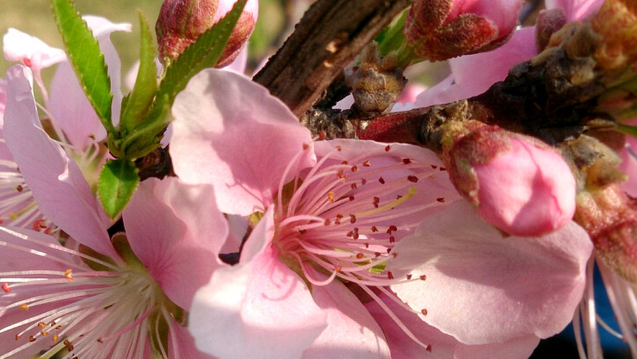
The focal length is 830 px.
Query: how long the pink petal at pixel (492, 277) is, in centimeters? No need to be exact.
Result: 2 centimeters
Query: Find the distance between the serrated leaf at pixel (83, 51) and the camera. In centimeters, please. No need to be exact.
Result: 7 centimeters
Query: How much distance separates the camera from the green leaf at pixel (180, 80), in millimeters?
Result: 72 millimeters
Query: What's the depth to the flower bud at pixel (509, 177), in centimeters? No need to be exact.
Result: 7 centimeters
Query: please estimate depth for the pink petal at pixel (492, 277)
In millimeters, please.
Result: 76 millimeters
